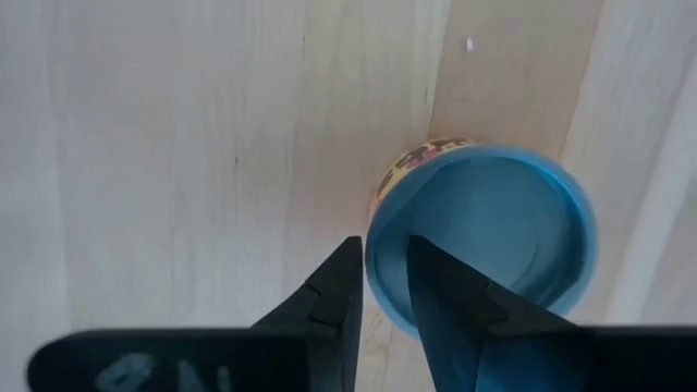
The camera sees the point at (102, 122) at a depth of 13.3 centimeters.
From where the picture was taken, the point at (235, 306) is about 14.8 centimeters away.
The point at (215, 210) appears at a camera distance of 13.8 centimeters.
